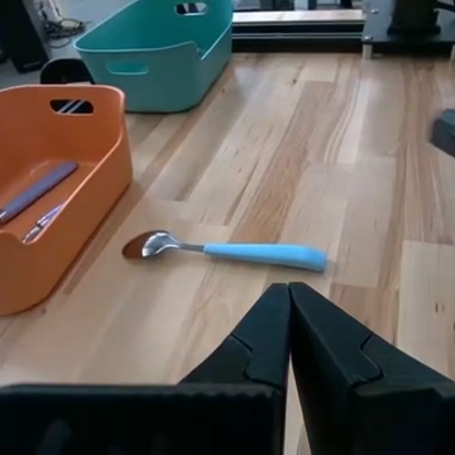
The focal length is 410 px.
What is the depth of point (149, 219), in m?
0.342
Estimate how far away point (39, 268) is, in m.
0.270
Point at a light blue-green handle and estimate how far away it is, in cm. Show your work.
Location: (300, 257)
Endpoints: (209, 244), (325, 260)
Apparent size = sqrt((325 - 209)**2 + (260 - 244)**2) = 117 px
Physical size ~ 8.5 cm
Distance from the camera = focal length * physical size / apparent size = 410 * 8.5 / 117 = 29.8 cm
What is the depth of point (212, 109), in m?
0.471
